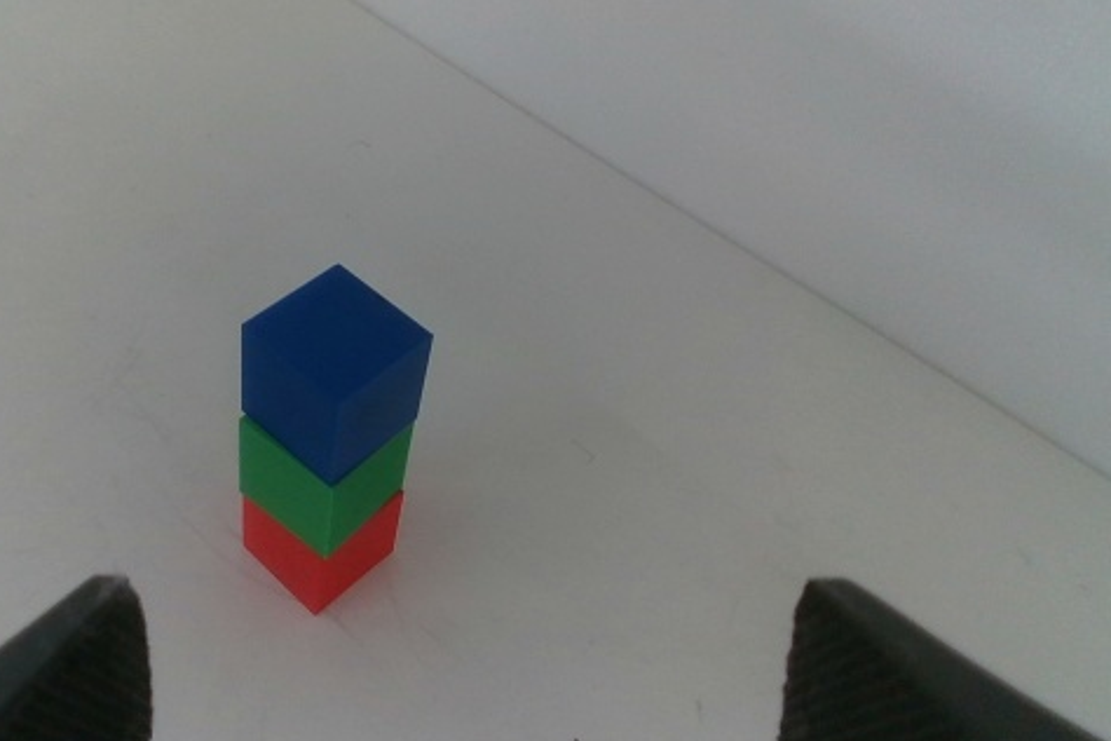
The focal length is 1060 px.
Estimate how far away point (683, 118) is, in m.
0.666
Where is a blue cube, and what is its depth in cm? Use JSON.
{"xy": [336, 350], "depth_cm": 37.7}
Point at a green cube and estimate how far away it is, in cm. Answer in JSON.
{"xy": [319, 510], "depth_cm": 41.8}
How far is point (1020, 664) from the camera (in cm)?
51.1
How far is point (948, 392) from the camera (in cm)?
62.0
